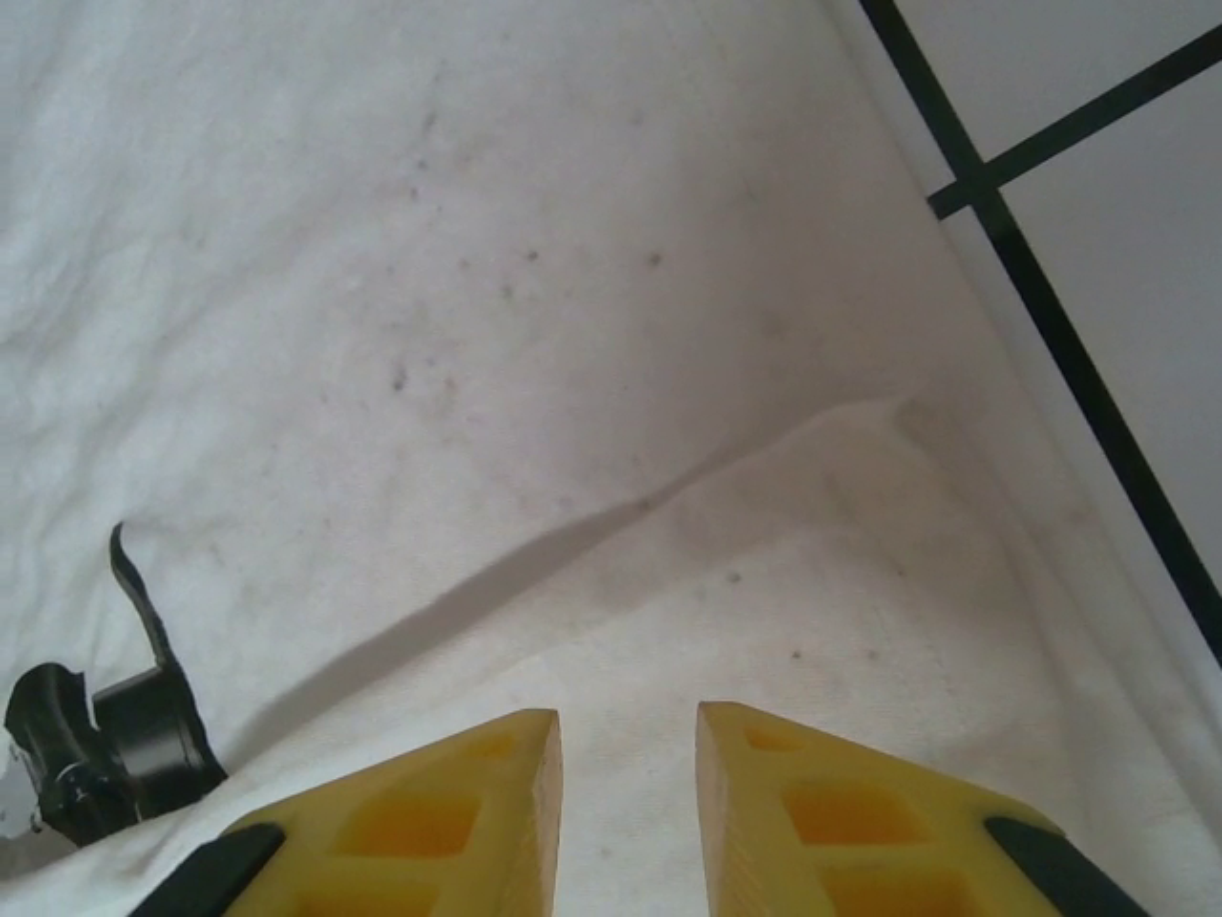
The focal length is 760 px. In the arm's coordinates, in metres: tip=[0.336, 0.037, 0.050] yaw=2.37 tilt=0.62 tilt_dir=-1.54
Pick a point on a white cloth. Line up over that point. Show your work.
White cloth: at (506, 354)
Spot straight below the gripper: (731, 658)
Gap right in the picture ~ -0.043 m
Gap up in the picture ~ 0.053 m
Picture right, in the arm's axes = (cos(yaw), sin(yaw)) = (cos(2.37), sin(2.37)) = (-0.717, 0.697)
Picture up, in the arm's axes = (-sin(yaw), cos(yaw)) = (-0.697, -0.717)
Move = gap right * picture right + gap up * picture up = -0.043 * (-0.717, 0.697) + 0.053 * (-0.697, -0.717) = (-0.006, -0.068) m
New position = tip + move = (0.336, 0.037) + (-0.006, -0.068) = (0.330, -0.031) m
Length of the move = sqrt((-0.006)**2 + (-0.068)**2) = 0.068 m
Lined up to begin with (within 0.02 m)? 0.068 >= 0.02, so no
